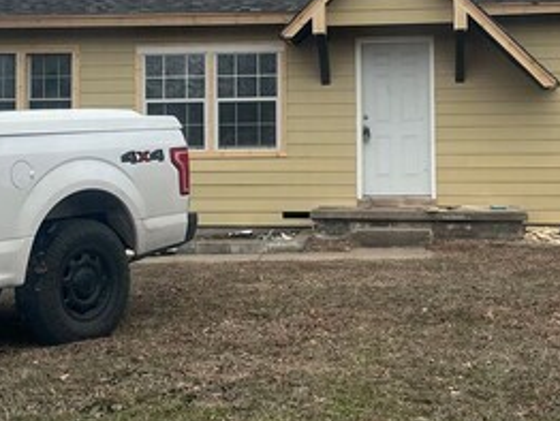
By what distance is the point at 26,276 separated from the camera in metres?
5.71

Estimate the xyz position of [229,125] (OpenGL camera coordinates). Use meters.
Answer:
(-0.71, 1.22, -13.23)

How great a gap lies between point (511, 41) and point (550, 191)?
2.22 metres

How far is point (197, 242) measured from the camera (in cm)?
1186

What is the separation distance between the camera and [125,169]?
6158mm

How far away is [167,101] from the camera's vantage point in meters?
13.3

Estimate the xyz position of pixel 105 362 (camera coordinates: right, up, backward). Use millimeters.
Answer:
(-997, -858, -5524)

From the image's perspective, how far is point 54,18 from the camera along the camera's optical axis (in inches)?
505

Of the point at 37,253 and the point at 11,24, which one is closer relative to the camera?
the point at 37,253

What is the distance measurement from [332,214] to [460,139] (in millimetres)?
2196

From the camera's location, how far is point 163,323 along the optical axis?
21.7ft

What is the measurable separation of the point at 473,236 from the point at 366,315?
204 inches

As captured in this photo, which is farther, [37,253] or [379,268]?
[379,268]

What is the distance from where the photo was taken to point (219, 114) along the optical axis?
13.2m

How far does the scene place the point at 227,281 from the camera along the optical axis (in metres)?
8.51

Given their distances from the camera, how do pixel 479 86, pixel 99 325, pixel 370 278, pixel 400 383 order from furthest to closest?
pixel 479 86 → pixel 370 278 → pixel 99 325 → pixel 400 383

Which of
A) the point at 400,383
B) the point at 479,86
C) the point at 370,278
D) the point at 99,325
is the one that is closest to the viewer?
the point at 400,383

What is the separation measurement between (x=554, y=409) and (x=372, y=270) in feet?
14.8

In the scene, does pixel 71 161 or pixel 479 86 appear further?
pixel 479 86

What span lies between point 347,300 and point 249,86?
20.7 ft

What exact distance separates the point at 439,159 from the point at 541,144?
1.40 metres

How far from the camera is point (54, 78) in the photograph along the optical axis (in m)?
13.4

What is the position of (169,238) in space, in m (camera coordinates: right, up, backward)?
(-0.75, -0.18, -6.50)
